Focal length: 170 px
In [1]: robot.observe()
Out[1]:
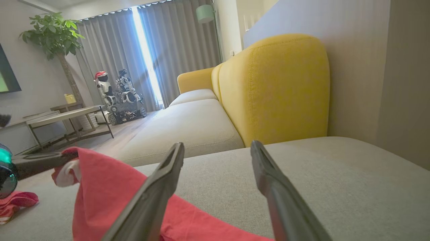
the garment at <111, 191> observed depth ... 9 in
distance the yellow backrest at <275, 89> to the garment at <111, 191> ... 21 in
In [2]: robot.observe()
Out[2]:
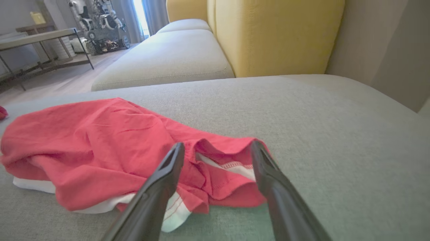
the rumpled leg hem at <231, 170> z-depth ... 7 in
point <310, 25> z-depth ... 19 in
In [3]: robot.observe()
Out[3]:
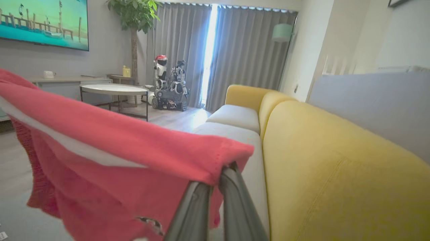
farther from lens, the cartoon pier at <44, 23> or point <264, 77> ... point <264, 77>
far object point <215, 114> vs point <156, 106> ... point <156, 106>
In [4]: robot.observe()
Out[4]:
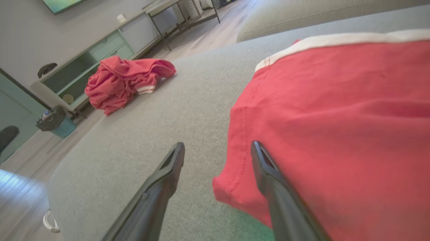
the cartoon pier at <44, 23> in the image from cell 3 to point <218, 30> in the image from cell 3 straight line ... 106 in
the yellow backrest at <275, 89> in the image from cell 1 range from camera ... 22 in
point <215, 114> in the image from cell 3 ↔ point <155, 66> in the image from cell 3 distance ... 92 in
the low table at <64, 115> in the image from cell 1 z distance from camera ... 69 in
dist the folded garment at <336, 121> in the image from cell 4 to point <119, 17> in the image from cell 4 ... 106 in
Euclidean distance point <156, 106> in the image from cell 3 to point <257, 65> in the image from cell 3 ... 87 in
